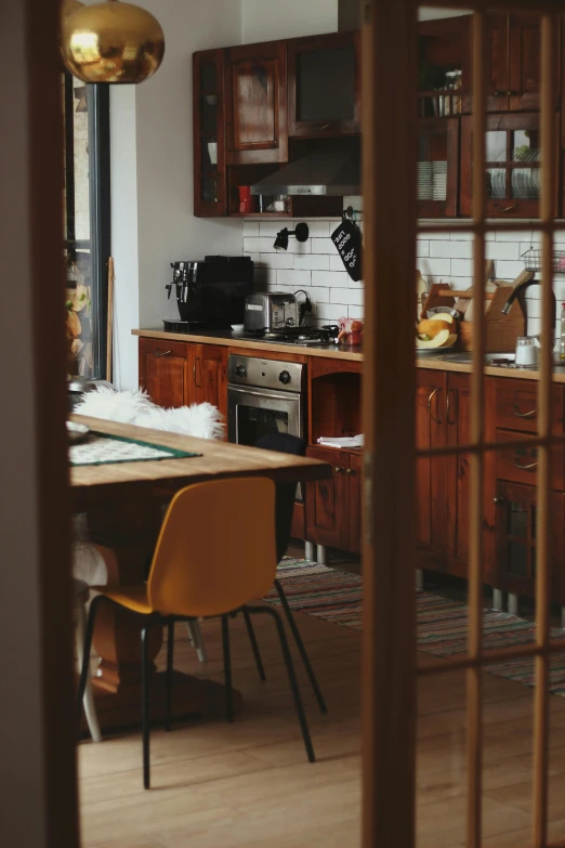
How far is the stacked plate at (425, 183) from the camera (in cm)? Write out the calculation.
Endpoints: (424, 161), (424, 200)
True size ≈ 17.1 cm
Size in the image = 200 - 161 = 39 px
Focal length ≈ 1820 px
Depth = focal length × true size / size in the image = 1820 × 17.1 / 39 = 798.0 cm
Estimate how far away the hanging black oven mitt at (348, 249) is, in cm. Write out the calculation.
Endpoints: (337, 227), (362, 280)
True size ≈ 30.0 cm
Size in the image = √((362 - 337)² + (280 - 227)²) = 59 px
Depth = focal length × true size / size in the image = 1820 × 30.0 / 59 = 925.4 cm
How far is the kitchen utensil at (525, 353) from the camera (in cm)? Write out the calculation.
Endpoints: (527, 336), (527, 367)
True size ≈ 10.9 cm
Size in the image = 367 - 336 = 31 px
Depth = focal length × true size / size in the image = 1820 × 10.9 / 31 = 639.9 cm
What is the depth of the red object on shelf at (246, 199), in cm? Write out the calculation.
Endpoints: (245, 185), (246, 214)
True size ≈ 15.8 cm
Size in the image = √((246 - 245)² + (214 - 185)²) = 29 px
Depth = focal length × true size / size in the image = 1820 × 15.8 / 29 = 991.6 cm
